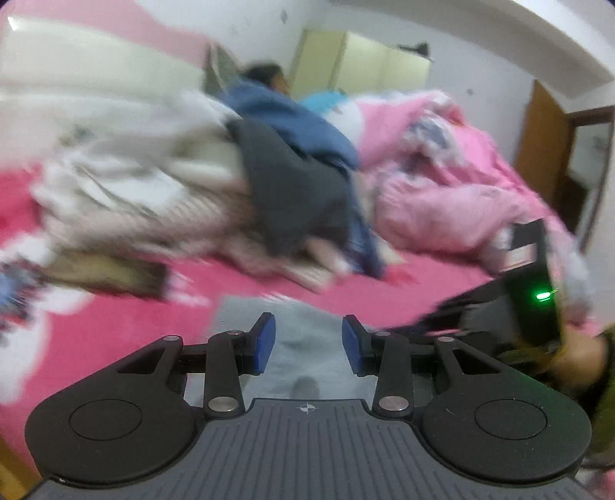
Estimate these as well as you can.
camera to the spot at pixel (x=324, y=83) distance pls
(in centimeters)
~193 cm

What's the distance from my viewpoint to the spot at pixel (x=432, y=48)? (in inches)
~77 in

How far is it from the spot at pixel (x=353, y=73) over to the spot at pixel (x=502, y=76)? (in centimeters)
~151 cm

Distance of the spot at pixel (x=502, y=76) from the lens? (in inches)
~73 in

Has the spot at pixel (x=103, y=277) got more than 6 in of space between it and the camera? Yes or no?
yes

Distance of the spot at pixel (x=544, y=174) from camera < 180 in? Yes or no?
yes

